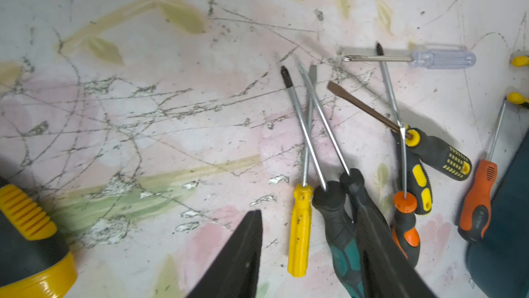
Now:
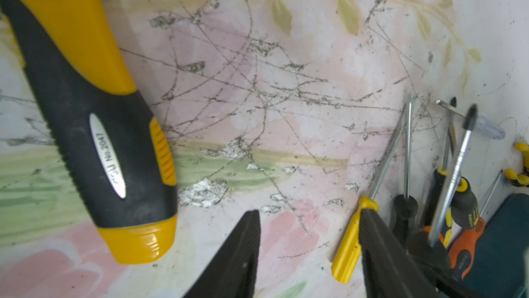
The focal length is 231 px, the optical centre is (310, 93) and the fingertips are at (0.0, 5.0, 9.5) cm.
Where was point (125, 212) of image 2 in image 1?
[2, 273]
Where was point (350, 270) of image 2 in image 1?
[302, 262]
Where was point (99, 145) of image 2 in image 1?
out of view
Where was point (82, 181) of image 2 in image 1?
out of view
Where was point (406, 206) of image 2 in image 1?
[344, 182]
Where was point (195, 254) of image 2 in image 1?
[124, 285]
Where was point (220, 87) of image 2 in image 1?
[74, 137]
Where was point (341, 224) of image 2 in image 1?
[284, 219]
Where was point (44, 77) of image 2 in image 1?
out of view
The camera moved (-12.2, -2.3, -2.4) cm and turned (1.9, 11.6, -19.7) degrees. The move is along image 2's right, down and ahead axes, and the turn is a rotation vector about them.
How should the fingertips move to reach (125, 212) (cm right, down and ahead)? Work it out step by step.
Same point in image 1: (2, 273)
Lens distortion: small
Corrected for the turn = (2, 273) rotated by (-1.9, -11.6, 19.7) degrees = (-271, 189)
Shift in x = -271 - 125 = -396 px
Pixels from centre = -271 - 310 = -581 px
Depth = (focal length * move right - pixels from centre * move ahead) / shift = (231 * (-12.2) - (-581) * (-2.4)) / (-396) = (-2818.2 - 1394.4) / (-396) = -4212.6 / (-396) = 10.6 cm
Right of the camera ~ -8.5 cm
Down from the camera ~ 5.1 cm
Offset = (right, down, depth) - fingertips = (-8.5, 5.1, 10.6) - (0.0, 5.0, 9.5) = (-8.5, 0.1, 1.1) cm
If I closed now, would that point be between the fingertips? no
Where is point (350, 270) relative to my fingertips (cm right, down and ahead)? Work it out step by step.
Same point in image 1: (302, 262)
Lens distortion: small
Corrected for the turn = (302, 262) rotated by (-1.9, -11.6, 19.7) degrees = (191, 262)
Shift in x = 191 - 350 = -159 px
Pixels from centre = 191 - 310 = -119 px
Depth = (focal length * move right - pixels from centre * move ahead) / shift = (231 * (-12.2) - (-119) * (-2.4)) / (-159) = (-2818.2 - 285.6) / (-159) = -3103.8 / (-159) = 19.5 cm
Right of the camera ~ 3.4 cm
Down from the camera ~ 14.0 cm
Offset = (right, down, depth) - fingertips = (3.4, 14.0, 19.5) - (0.0, 5.0, 9.5) = (3.4, 9.0, 10.0) cm
If I closed now, would that point be between the fingertips? no
